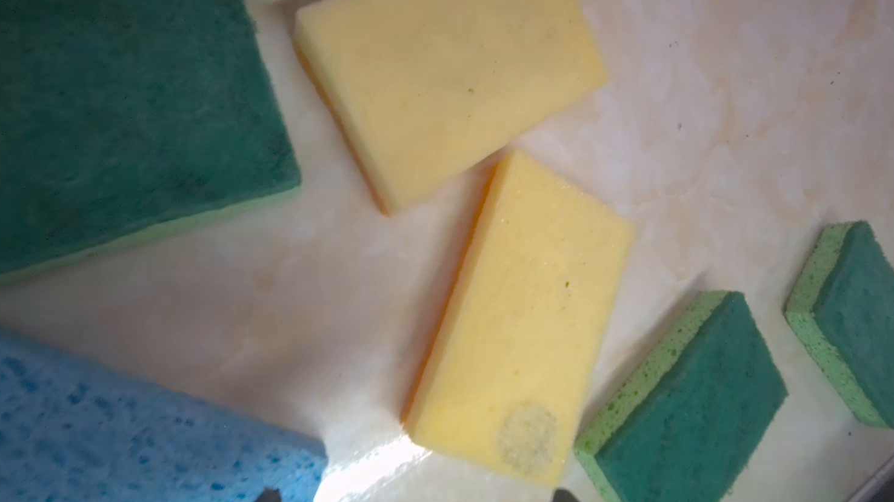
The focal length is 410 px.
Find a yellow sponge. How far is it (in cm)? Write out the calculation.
Location: (519, 320)
Opposite edges: (474, 463), (576, 187)
Apparent size = √((576 − 474)² + (463 − 187)²) = 294 px
Real size ≈ 11.2 cm
Distance = focal length × real size / apparent size = 410 × 11.2 / 294 = 15.6 cm
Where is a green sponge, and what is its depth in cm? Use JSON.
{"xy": [47, 118], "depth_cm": 11.0}
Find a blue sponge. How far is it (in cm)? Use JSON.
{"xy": [36, 471], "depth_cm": 11.5}
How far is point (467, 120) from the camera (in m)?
0.154
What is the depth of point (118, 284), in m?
0.132
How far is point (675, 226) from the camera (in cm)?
21.7
